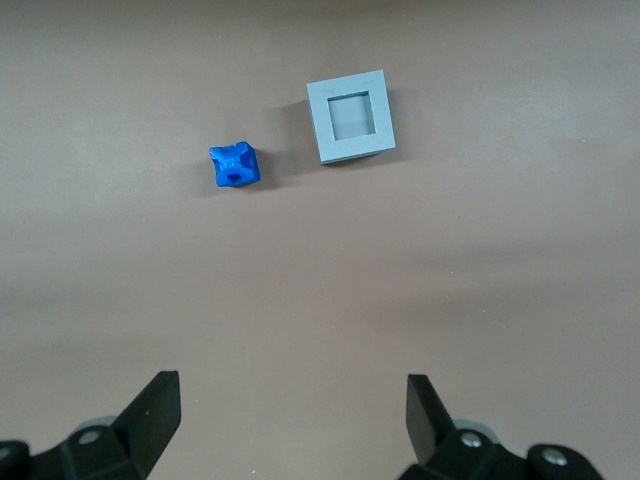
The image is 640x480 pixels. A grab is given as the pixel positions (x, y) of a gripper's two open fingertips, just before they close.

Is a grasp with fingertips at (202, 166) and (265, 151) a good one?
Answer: Yes

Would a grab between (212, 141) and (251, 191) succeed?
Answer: Yes

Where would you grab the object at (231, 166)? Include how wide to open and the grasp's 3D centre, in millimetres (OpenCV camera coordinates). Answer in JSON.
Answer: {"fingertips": [[209, 170], [261, 160]], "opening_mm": 66, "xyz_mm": [-109, -92, 474]}

